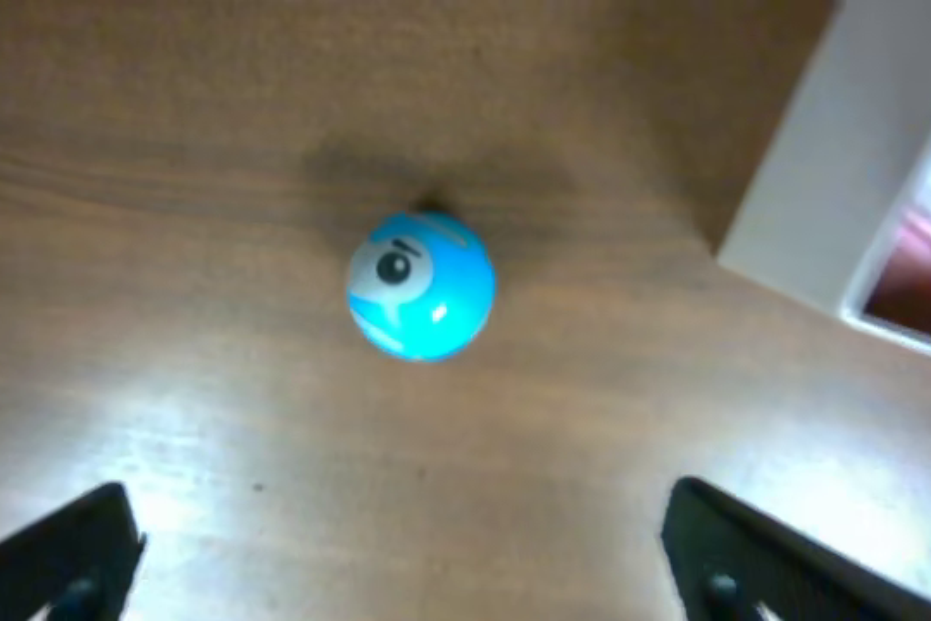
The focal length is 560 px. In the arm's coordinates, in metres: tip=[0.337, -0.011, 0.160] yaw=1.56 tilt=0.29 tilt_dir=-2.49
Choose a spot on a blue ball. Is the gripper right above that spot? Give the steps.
Blue ball: pixel (423, 278)
Going straight down, the gripper lands at: (462, 329)
Gap right in the picture ≈ -0.014 m
Gap up in the picture ≈ 0.021 m
Picture right, in the arm's axes = (cos(yaw), sin(yaw)) = (cos(1.56), sin(1.56)) = (0.011, 1.000)
Picture up, in the arm's axes = (-sin(yaw), cos(yaw)) = (-1.000, 0.011)
Move = gap right × picture right + gap up × picture up = -0.014 × (0.011, 1.000) + 0.021 × (-1.000, 0.011) = (-0.021, -0.014) m
Target = tip + move = (0.337, -0.011) + (-0.021, -0.014) = (0.316, -0.025) m
Distance to move = √((-0.021)² + (-0.014)²) = 0.025 m
Lined up (within 0.02 m)? 0.025 ≥ 0.02, so no
